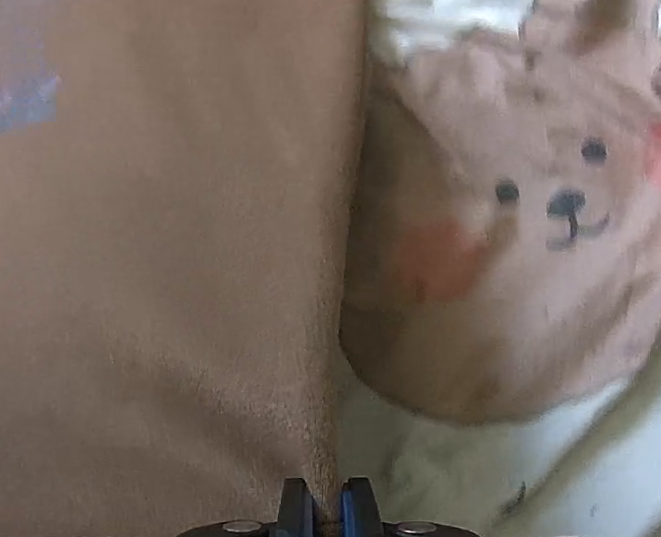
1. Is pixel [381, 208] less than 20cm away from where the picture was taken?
No.
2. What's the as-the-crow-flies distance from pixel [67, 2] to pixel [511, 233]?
31.2cm.
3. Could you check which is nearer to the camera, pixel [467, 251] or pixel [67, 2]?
Pixel [467, 251].
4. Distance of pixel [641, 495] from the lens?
21.3cm.
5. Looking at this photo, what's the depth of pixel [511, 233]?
26.9cm.
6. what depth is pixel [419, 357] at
26.4cm.
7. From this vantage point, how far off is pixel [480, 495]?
23.6cm.
